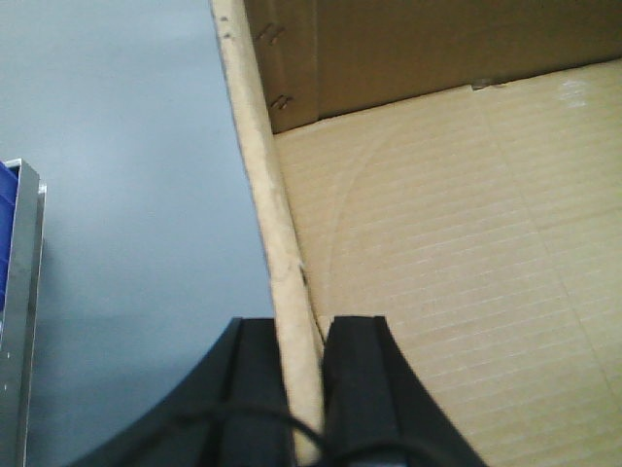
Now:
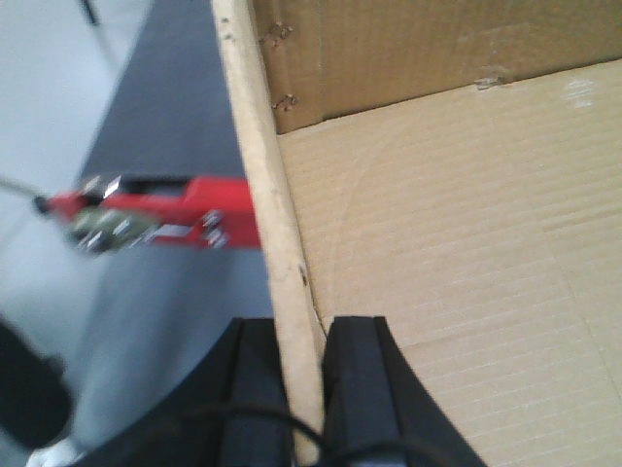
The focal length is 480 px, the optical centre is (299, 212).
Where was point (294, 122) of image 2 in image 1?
[289, 121]
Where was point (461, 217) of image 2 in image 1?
[449, 219]
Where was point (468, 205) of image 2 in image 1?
[456, 207]
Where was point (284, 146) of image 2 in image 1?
[279, 145]
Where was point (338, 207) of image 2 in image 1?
[330, 209]
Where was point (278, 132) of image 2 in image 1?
[274, 132]
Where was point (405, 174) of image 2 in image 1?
[395, 177]
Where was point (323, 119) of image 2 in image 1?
[318, 118]
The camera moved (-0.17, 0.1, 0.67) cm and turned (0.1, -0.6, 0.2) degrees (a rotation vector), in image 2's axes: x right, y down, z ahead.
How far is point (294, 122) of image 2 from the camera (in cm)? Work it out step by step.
In image 1: (289, 121)
Lens distortion: small
Without the rotation = (289, 121) rotated by (-0.1, 0.6, -0.2) degrees = (294, 122)
Disparity in x = 294 − 294 = 0 px, too small to triangulate
Estimated depth ≈ 32.2 cm
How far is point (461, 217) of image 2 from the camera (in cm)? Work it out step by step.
In image 1: (449, 219)
Lens distortion: small
Without the rotation = (449, 219) rotated by (-0.1, 0.6, -0.2) degrees = (455, 219)
Disparity in x = 455 − 461 = -6 px, too small to triangulate
Estimated depth ≈ 29.6 cm
